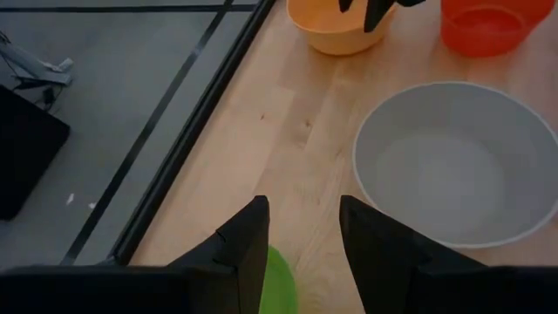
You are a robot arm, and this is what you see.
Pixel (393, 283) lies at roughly 6.7 cm from the camera.
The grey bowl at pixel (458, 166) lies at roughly 30.4 cm from the camera.
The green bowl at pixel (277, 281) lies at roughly 30.2 cm from the camera.
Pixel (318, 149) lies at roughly 36.9 cm from the camera.
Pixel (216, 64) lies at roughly 161.9 cm from the camera.
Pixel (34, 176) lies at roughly 154.5 cm from the camera.
